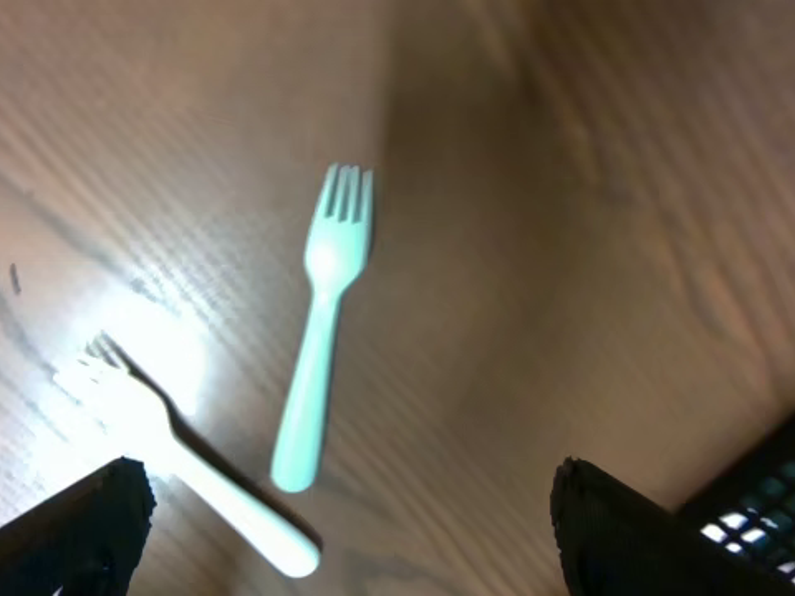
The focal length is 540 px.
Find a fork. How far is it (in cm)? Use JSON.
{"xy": [338, 234], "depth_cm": 23.4}
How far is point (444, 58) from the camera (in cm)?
22.9
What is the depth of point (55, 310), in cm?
24.5
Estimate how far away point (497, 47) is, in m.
0.229
